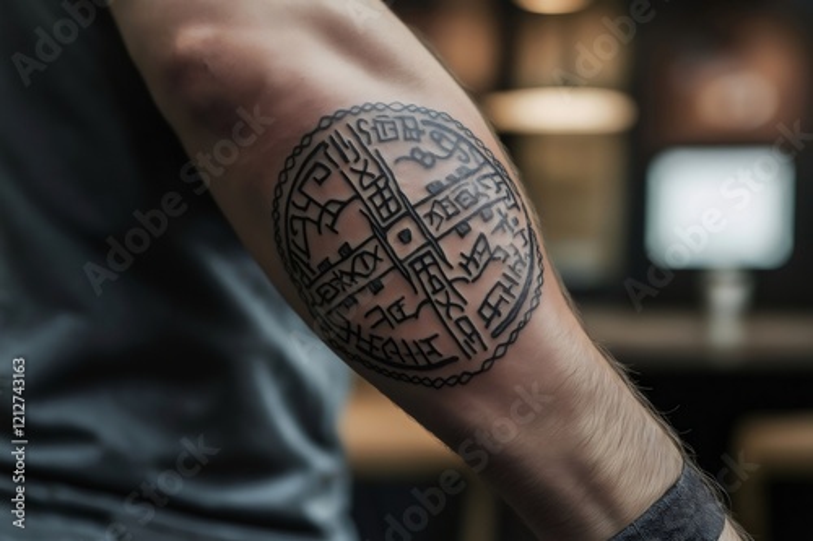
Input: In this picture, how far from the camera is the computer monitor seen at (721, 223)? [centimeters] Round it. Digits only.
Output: 429
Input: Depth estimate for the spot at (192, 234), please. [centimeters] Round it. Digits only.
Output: 107
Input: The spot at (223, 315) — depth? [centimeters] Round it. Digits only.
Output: 108
